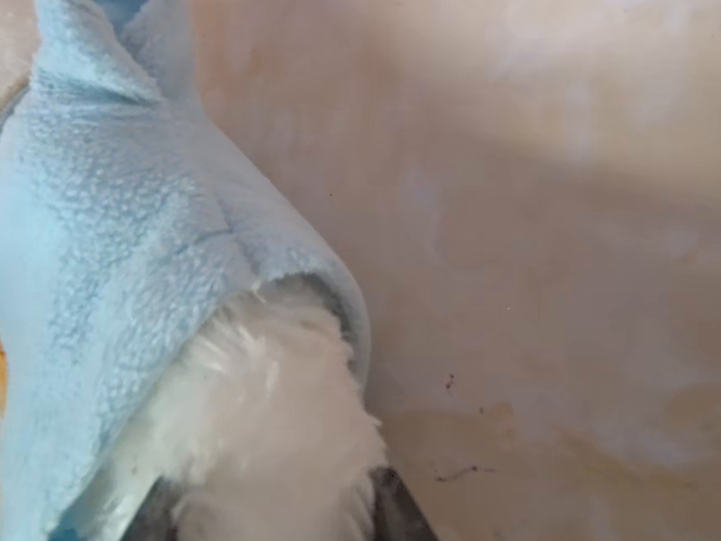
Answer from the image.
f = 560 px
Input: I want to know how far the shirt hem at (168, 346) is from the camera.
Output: 9.1 cm
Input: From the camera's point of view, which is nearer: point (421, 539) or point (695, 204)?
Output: point (421, 539)
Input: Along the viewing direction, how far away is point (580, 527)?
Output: 13.1 cm
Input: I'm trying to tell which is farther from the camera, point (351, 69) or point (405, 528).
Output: point (351, 69)
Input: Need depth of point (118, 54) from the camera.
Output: 11.5 cm
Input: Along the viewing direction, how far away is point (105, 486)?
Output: 9.5 cm
